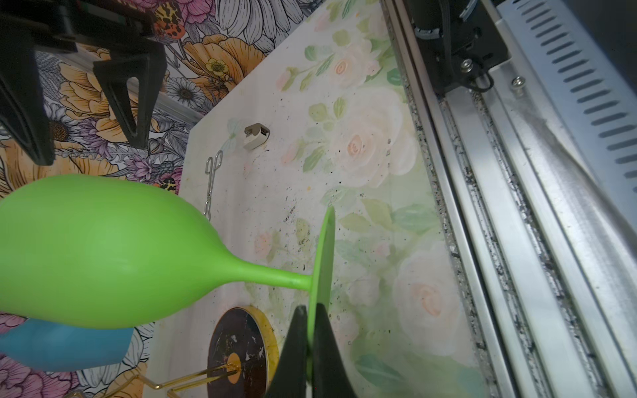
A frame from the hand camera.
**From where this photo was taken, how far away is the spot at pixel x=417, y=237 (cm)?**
It's roughly 24.2 cm from the lens.

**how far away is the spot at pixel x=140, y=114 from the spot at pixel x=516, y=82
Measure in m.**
Estimated: 0.355 m.

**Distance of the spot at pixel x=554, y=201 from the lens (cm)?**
It's 18.4 cm away.

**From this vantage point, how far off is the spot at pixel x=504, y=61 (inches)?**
Its depth is about 9.1 in.

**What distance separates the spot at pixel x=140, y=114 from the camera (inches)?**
The depth is 7.9 in.

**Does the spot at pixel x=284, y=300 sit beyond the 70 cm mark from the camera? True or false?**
False

